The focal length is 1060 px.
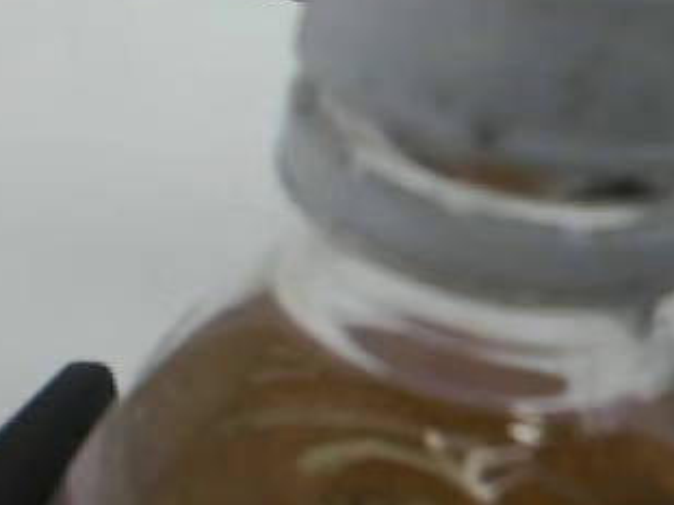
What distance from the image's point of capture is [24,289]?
1.250 feet

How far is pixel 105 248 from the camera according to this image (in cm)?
40.9

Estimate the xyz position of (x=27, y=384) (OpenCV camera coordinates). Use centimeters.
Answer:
(-9.6, 4.0, 34.1)

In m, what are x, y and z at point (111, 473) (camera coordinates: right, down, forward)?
(-0.024, 0.023, 0.118)

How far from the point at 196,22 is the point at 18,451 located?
54.0 centimetres

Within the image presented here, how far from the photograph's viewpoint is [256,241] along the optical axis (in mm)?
424

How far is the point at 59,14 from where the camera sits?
0.599 metres

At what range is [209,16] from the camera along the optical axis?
0.627 meters

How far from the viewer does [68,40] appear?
0.571 m

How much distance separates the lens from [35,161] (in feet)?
1.498

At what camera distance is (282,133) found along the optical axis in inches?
19.39

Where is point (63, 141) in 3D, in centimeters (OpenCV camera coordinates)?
(-12.1, -4.9, 47.4)

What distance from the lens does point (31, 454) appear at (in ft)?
0.328
